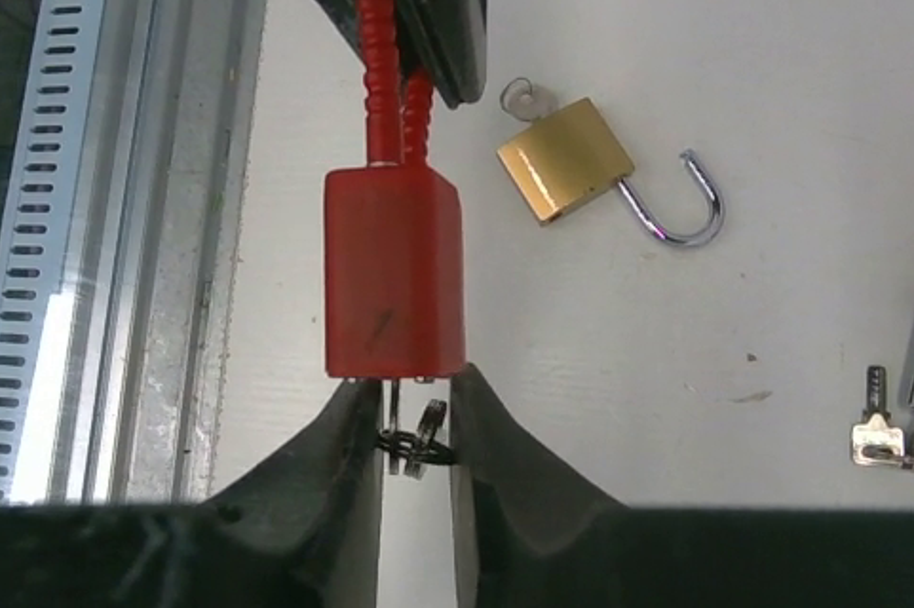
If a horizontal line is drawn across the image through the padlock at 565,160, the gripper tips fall below it.
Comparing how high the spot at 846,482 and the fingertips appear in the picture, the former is lower.
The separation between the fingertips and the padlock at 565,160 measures 0.198 m.
